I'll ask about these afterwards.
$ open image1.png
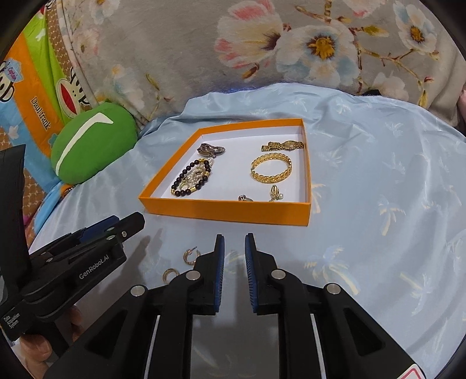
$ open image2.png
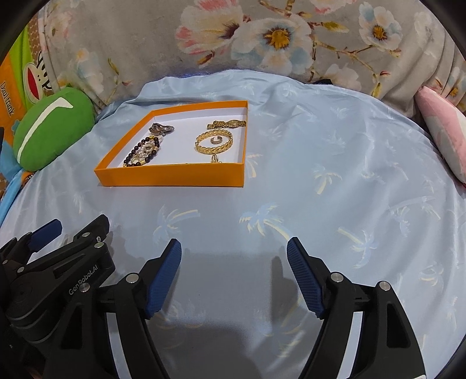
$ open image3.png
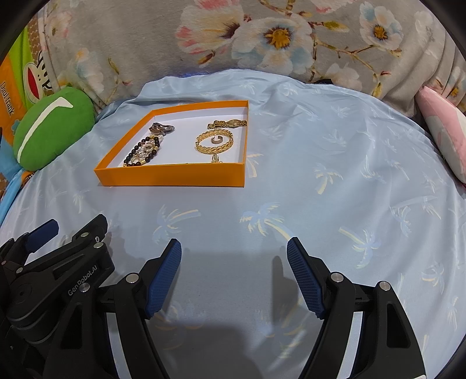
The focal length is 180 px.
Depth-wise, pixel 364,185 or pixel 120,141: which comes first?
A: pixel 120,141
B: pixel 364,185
B: pixel 364,185

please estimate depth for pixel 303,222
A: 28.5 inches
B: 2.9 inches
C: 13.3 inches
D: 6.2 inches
D: 6.2 inches

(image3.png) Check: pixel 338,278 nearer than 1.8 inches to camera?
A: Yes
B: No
B: No

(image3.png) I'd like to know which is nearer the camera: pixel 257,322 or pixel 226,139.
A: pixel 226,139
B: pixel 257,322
B: pixel 257,322

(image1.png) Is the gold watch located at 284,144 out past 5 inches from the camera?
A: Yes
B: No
A: Yes

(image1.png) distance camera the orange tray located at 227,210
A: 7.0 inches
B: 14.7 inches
A: 7.0 inches

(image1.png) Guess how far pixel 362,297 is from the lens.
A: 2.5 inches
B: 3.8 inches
B: 3.8 inches

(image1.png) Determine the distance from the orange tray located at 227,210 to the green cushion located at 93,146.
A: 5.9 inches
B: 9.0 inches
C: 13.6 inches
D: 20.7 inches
D: 20.7 inches

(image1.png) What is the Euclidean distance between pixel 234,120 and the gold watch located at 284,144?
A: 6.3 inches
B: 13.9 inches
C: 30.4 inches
A: 6.3 inches

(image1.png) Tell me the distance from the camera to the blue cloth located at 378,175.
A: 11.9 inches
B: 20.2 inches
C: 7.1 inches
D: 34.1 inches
C: 7.1 inches

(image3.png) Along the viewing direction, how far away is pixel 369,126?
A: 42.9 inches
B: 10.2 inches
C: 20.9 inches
B: 10.2 inches

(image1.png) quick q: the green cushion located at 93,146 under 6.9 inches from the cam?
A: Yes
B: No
B: No

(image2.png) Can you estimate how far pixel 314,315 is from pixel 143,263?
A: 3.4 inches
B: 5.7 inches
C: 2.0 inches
B: 5.7 inches

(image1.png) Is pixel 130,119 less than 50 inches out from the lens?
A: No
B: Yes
B: Yes

